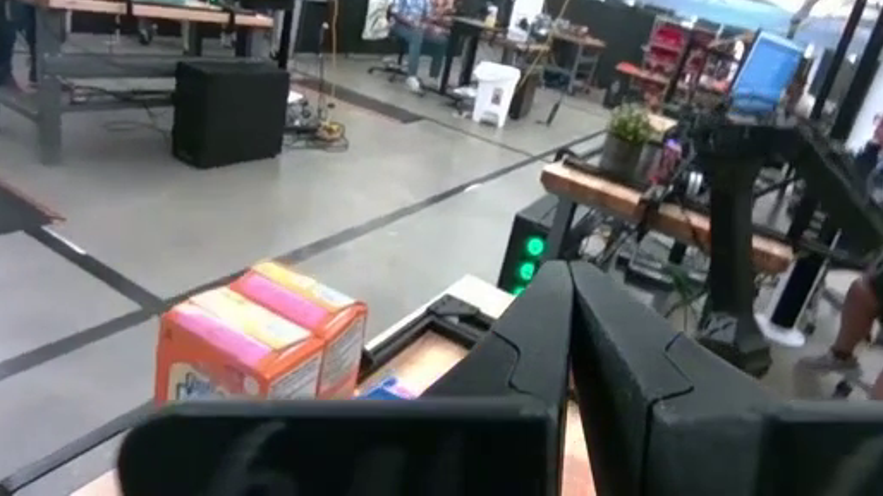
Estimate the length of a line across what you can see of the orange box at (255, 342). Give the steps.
Physical size ≈ 8.1 cm
Edges: (158, 346), (318, 340)
Size in pixels = √((318 - 158)² + (346 - 340)²) = 160 px
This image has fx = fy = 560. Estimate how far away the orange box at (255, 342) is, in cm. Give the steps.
Distance = focal length · physical size / size in pixels = 560 · 8.1 / 160 = 28.4 cm
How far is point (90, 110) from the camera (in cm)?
346.1
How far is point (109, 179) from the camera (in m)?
2.811
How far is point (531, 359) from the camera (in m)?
0.066
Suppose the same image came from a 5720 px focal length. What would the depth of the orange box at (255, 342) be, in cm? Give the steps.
Distance = focal length · physical size / size in pixels = 5720 · 8.1 / 160 = 289.6 cm
